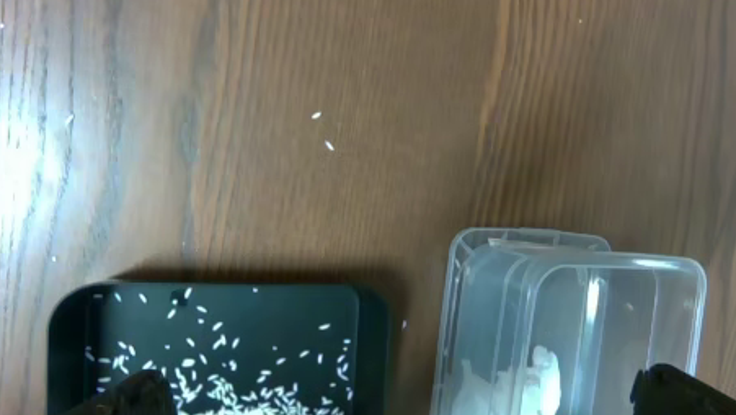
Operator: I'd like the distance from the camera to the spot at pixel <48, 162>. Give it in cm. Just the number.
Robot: 31.3
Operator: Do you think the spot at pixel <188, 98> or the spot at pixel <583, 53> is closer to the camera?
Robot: spot at pixel <188, 98>
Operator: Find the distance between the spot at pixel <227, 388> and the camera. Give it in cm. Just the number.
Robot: 35.0
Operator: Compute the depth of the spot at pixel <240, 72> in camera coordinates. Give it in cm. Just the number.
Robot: 33.7
